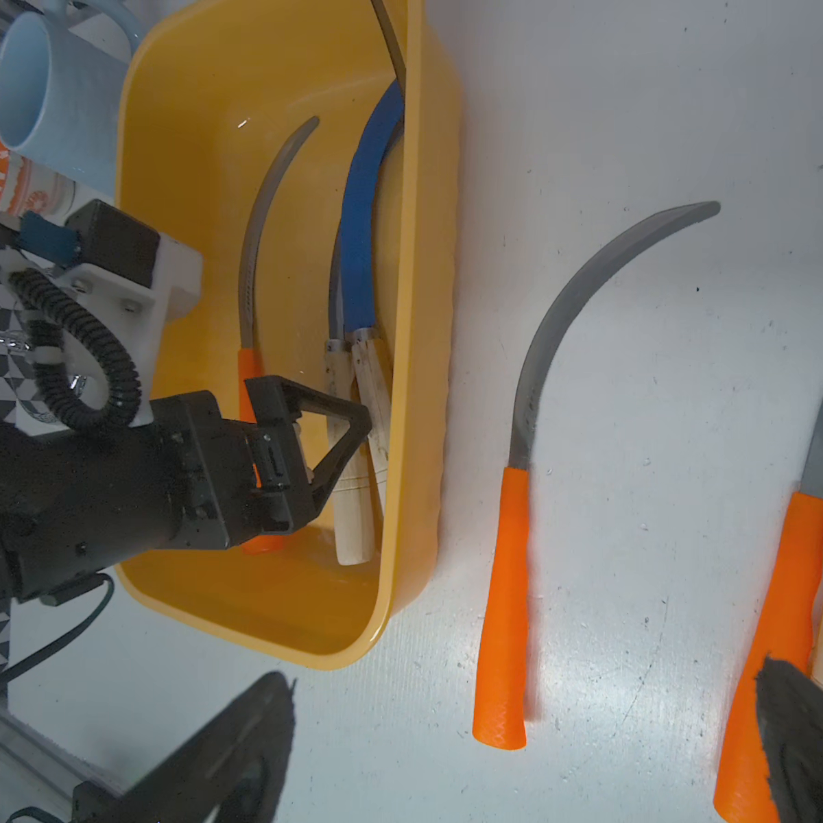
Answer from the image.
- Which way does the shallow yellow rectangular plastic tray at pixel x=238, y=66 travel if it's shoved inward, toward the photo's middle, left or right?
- right
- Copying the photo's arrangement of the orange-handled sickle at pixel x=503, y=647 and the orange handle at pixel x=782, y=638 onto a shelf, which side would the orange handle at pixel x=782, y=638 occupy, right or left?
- right
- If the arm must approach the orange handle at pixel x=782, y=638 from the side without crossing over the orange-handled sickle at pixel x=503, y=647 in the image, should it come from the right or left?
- right
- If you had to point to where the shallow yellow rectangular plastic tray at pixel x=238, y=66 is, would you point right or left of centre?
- left
